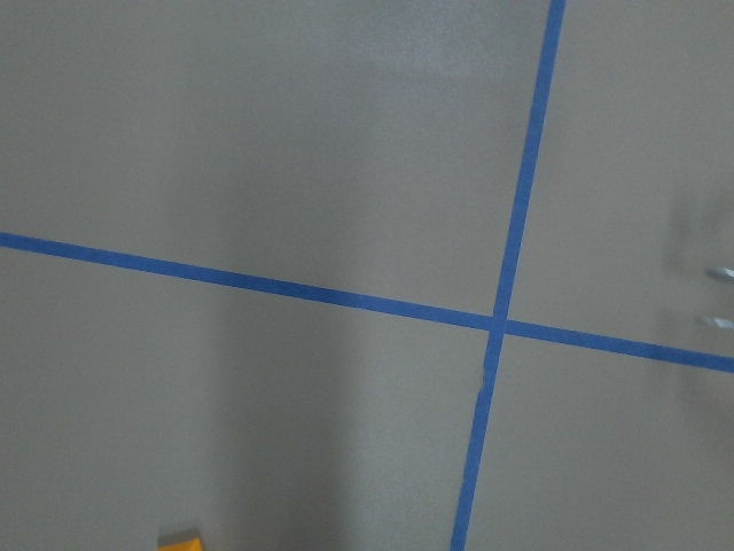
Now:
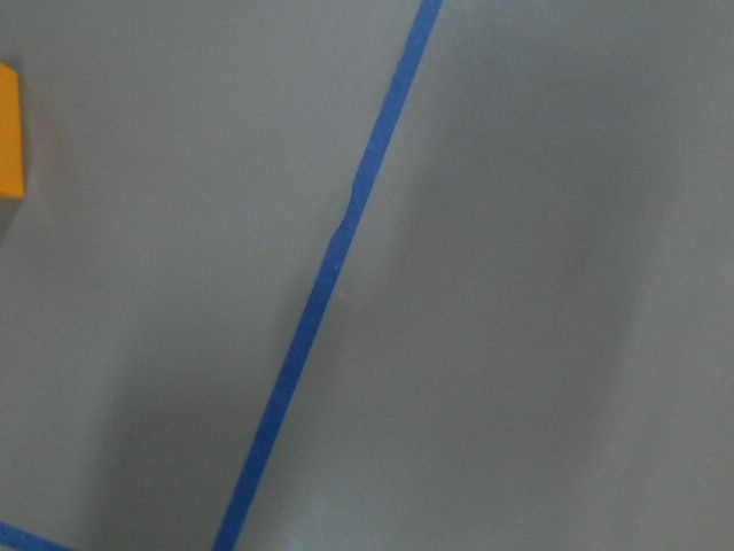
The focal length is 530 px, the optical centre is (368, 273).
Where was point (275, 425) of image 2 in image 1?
out of view
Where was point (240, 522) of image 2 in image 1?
out of view
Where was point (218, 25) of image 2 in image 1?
[329, 473]
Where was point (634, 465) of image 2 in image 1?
out of view
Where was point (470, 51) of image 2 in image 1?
[512, 460]
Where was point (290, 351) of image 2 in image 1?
out of view
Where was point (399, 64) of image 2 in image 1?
[462, 479]
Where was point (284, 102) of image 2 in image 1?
[386, 519]
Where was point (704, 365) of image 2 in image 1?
out of view
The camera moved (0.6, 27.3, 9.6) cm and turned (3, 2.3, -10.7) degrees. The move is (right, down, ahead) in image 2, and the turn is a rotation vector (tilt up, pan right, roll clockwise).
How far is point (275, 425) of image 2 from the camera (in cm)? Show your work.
Same point in image 1: out of view, so can't triangulate
Depth ≈ 25.9 cm
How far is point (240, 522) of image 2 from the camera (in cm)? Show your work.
Same point in image 1: out of view, so can't triangulate
Depth ≈ 25.8 cm
